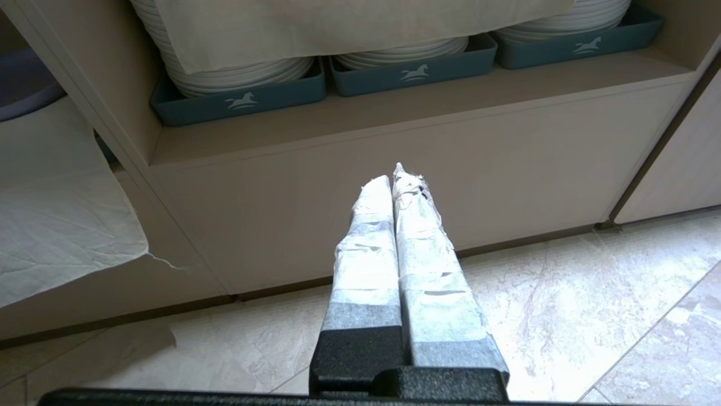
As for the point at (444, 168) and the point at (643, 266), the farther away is the point at (643, 266).
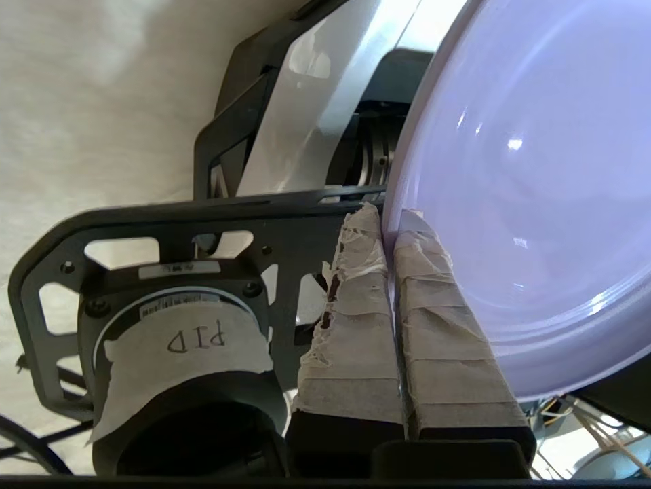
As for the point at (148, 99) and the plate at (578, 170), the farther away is the point at (148, 99).
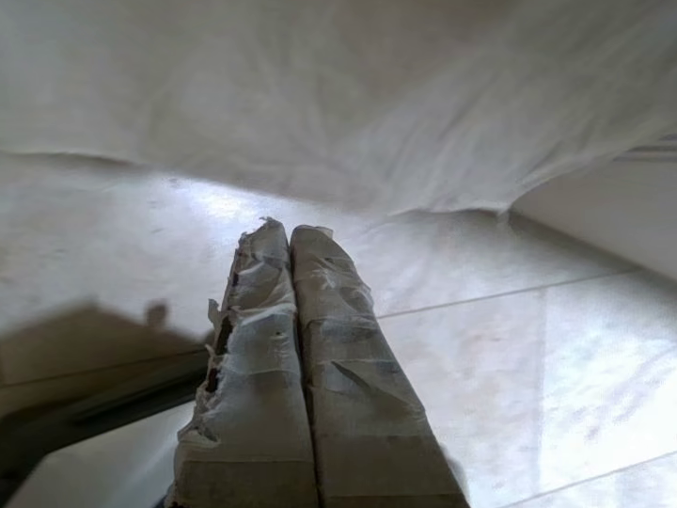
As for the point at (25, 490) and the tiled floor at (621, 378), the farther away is the tiled floor at (621, 378).
